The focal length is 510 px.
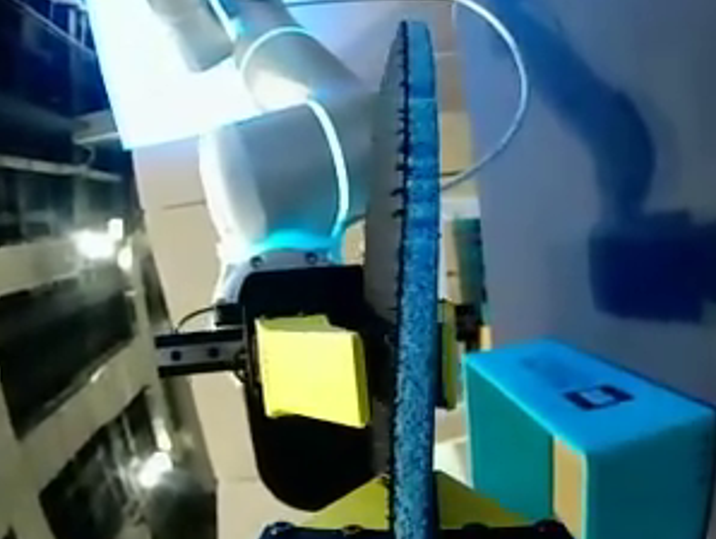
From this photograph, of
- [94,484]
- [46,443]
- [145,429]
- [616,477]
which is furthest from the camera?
[145,429]

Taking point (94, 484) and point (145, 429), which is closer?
point (94, 484)

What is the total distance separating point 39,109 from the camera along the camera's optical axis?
427.5 cm

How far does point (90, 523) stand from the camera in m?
4.242

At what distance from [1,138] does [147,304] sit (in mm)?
2803

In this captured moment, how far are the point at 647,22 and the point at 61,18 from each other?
596.3 centimetres

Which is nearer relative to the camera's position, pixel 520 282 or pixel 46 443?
pixel 520 282

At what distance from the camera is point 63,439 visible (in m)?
4.243

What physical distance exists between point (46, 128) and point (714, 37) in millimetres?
5557

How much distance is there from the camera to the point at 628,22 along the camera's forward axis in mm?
409

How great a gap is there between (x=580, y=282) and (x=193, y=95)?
5.171ft

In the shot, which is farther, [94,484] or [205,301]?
[94,484]

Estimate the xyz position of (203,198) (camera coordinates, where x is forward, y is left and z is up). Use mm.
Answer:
(2195, 698, 316)

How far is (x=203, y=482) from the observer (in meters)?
5.690

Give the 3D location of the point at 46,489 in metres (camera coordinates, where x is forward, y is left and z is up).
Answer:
(3.821, 3.005, -2.014)

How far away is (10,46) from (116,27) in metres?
3.683

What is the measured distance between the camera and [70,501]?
407.8 cm

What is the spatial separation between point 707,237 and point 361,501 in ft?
1.285

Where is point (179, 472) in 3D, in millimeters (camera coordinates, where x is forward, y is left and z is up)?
(5796, 2318, -2524)

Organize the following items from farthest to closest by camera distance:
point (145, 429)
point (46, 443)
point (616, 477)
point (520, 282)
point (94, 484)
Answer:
point (145, 429)
point (94, 484)
point (46, 443)
point (520, 282)
point (616, 477)

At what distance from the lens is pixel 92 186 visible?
206.96 inches

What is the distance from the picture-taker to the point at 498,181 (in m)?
0.866

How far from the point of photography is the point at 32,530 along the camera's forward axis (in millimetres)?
3461
